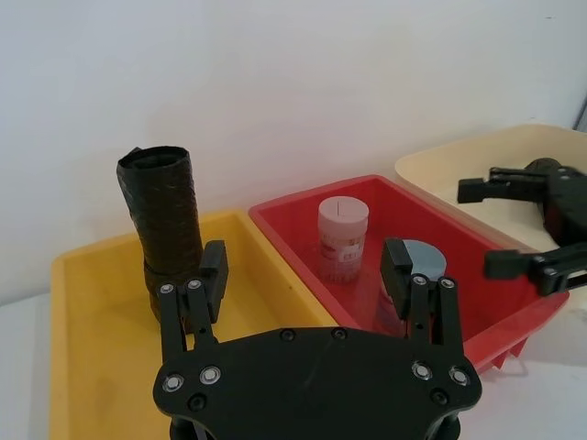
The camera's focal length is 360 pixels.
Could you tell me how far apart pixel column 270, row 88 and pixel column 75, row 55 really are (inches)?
7.1 inches
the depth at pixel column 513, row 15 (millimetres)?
517 millimetres
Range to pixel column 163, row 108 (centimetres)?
34.1 centimetres
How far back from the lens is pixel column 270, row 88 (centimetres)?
38.4 centimetres
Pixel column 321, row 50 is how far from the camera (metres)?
0.396 metres
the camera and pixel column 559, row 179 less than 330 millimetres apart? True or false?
true
